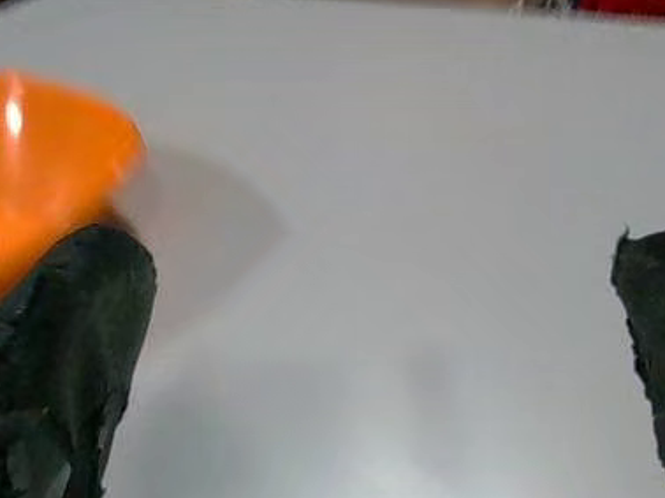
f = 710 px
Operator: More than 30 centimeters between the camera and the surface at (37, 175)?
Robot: Yes.
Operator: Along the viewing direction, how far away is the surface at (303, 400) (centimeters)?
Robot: The surface at (303, 400) sits about 26.0 centimeters away.
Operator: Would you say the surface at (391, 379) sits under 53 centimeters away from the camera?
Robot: Yes.
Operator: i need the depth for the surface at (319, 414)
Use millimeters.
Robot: It's about 254 millimeters away.
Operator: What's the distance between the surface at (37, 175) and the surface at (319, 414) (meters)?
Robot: It comes to 0.214 meters.
